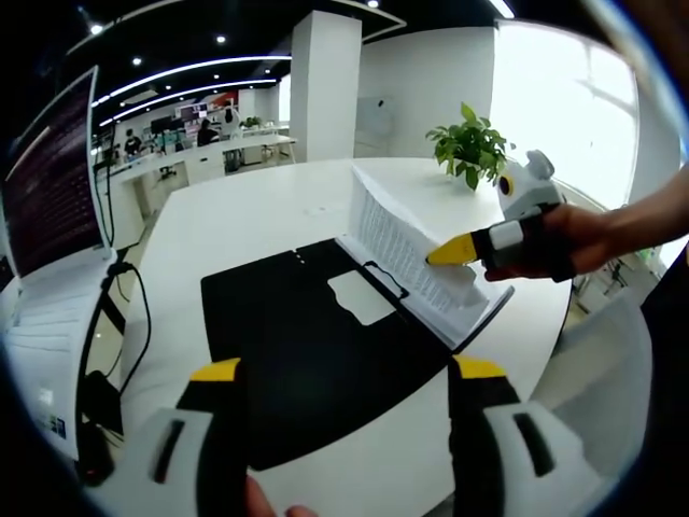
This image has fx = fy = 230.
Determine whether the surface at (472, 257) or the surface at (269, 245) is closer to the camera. The surface at (472, 257)
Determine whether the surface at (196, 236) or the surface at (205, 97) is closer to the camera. The surface at (196, 236)
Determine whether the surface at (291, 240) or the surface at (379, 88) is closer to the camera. The surface at (291, 240)
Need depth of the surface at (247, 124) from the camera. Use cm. 437.9cm
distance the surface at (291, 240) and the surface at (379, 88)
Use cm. 347.1cm
